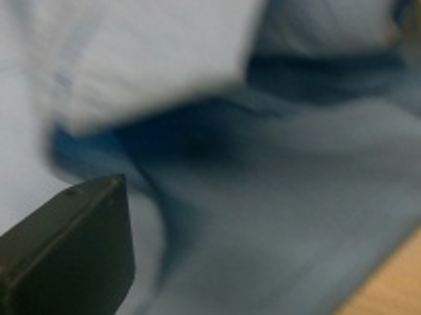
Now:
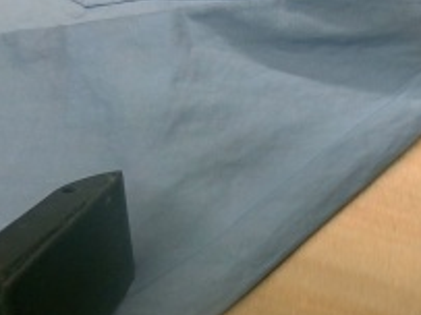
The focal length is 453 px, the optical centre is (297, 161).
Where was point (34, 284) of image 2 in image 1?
on the gripper
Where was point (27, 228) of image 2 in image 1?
on the gripper
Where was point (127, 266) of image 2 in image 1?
on the gripper
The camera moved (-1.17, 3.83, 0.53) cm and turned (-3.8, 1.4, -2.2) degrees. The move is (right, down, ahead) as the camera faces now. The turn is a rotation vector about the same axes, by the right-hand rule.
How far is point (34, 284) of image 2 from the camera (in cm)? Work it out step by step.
Match in image 1: it moves with the camera, so can't triangulate
Depth ≈ 6.2 cm
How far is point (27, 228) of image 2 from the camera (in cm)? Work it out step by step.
Match in image 1: it moves with the camera, so can't triangulate
Depth ≈ 6.8 cm
